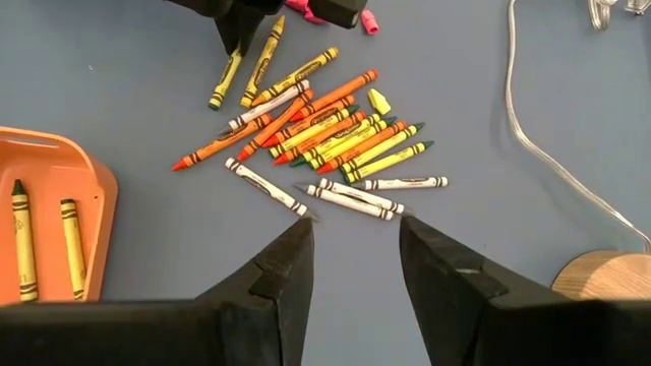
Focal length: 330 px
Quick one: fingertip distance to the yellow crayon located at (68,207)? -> around 0.247 m
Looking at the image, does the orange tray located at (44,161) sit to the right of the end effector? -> no
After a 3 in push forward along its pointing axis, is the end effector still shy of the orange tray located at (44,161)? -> yes
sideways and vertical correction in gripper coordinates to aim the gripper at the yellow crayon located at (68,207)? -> left by 0.205 m, down by 0.050 m
